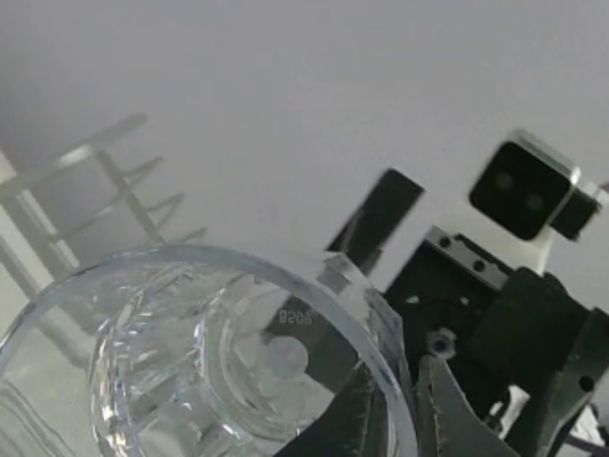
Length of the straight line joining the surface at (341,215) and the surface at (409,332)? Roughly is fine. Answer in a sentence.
The Euclidean distance from the surface at (341,215) to the surface at (409,332) measures 56 cm.
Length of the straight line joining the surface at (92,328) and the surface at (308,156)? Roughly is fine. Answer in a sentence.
The Euclidean distance from the surface at (92,328) to the surface at (308,156) measures 71 cm.
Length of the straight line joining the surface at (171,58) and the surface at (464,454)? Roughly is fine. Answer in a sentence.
The Euclidean distance from the surface at (171,58) to the surface at (464,454) measures 80 cm.
